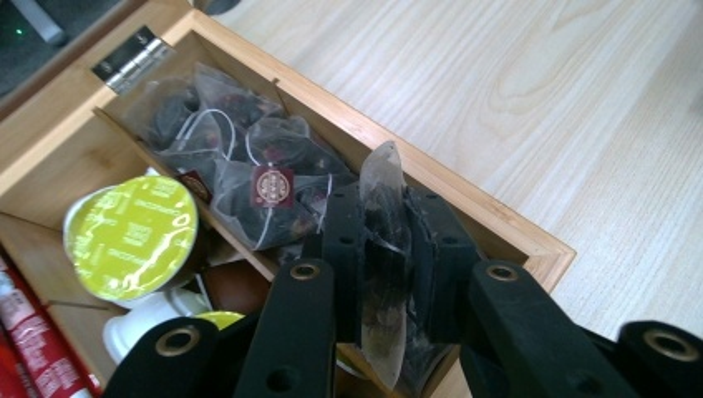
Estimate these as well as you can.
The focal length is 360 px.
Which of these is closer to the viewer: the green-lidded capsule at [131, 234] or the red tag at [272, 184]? the green-lidded capsule
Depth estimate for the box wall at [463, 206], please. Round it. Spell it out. fourteen centimetres
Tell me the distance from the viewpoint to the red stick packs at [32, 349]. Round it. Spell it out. fourteen centimetres
